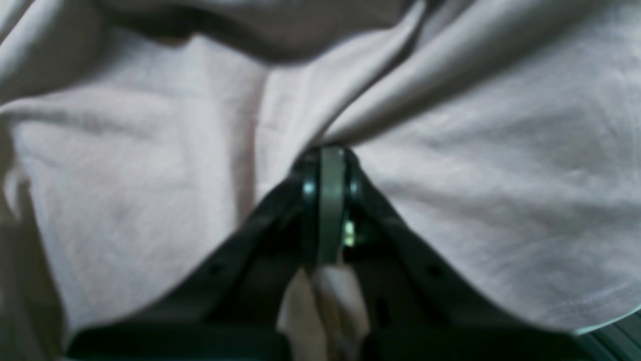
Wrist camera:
Operator: Depth check: which is nearer the camera, the point at 198,300 or the point at 541,178? Answer in a sentence.
Robot: The point at 198,300 and the point at 541,178 differ in depth, and the closer of them is the point at 198,300.
Operator: Let me know the depth of the point at 524,174. A rough figure will do. Answer in a sentence.
Robot: The z-distance from the camera to the point at 524,174 is 12 centimeters.
Operator: Which has the larger distance to the camera, the point at 426,225 or the point at 322,236? Answer in a sentence.
Robot: Out of the point at 426,225 and the point at 322,236, the one further from the camera is the point at 426,225.
